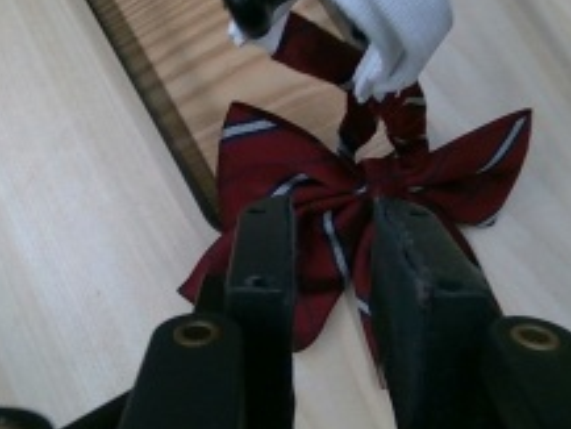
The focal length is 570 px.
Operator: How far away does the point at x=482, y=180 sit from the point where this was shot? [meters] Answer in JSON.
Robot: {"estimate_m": 0.242}
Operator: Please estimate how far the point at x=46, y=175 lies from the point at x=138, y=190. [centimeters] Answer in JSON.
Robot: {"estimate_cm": 4.8}
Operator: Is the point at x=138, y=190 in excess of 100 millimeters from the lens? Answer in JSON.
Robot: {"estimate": true}
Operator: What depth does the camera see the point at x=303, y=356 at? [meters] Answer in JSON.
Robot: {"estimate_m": 0.265}
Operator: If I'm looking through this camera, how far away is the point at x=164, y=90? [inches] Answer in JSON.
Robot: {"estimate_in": 10.9}
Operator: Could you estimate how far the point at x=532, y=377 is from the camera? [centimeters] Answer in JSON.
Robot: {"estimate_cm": 6.4}
